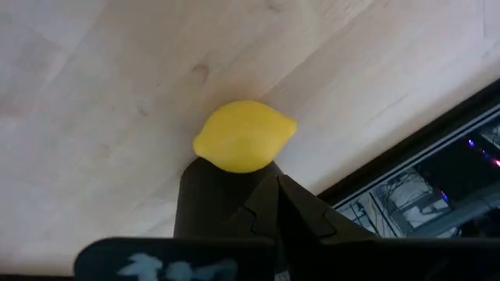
Query: The smooth lemon @ [244, 134] less wide than 2 centimetres?
Result: no
